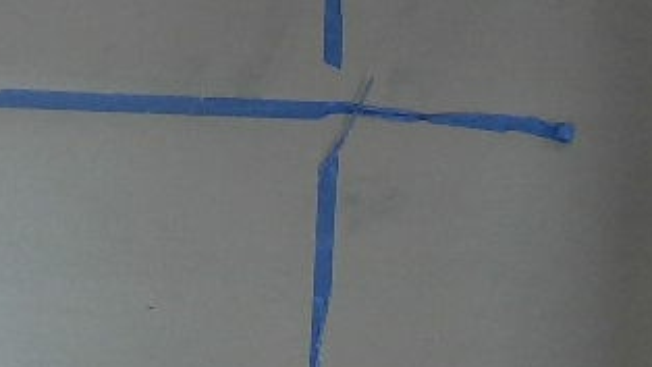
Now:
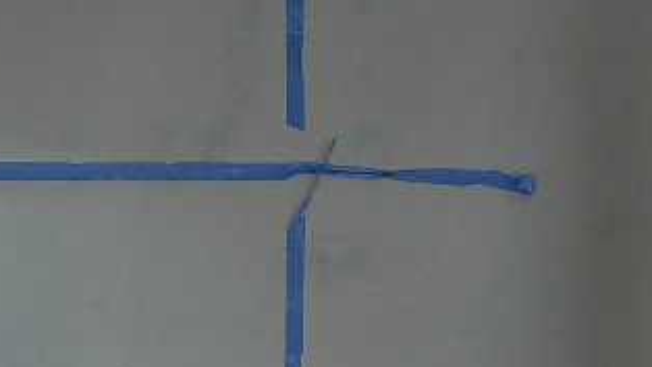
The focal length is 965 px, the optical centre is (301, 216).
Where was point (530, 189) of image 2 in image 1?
[567, 138]
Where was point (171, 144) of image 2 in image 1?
[205, 78]
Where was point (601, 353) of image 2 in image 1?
[631, 306]
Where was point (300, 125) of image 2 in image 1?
[336, 63]
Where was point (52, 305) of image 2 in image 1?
[81, 238]
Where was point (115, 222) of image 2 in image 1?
[146, 156]
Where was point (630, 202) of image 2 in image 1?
out of view
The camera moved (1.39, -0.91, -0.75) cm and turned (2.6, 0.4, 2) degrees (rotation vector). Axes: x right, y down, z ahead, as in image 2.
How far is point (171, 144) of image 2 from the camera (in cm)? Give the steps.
In image 1: (205, 78)
Lens distortion: small
Corrected for the turn = (205, 78) rotated by (-2.6, -0.4, -2) degrees = (195, 126)
Shift in x = 195 − 171 = 24 px
Pixels from centre = 195 − 301 = -106 px
Depth = (focal length × move right − pixels from centre × move ahead) / shift = (965 × 1.39 − (-106) × (-0.75)) / 24 = (1341.35 − 79.5) / 24 = 1261.85 / 24 = 52.6 cm
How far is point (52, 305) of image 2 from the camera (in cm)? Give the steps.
In image 1: (81, 238)
Lens distortion: small
Corrected for the turn = (81, 238) rotated by (-2.6, -0.4, -2) degrees = (75, 290)
Shift in x = 75 − 52 = 23 px
Pixels from centre = 75 − 301 = -226 px
Depth = (focal length × move right − pixels from centre × move ahead) / shift = (965 × 1.39 − (-226) × (-0.75)) / 23 = (1341.35 − 169.5) / 23 = 1171.85 / 23 = 50.9 cm
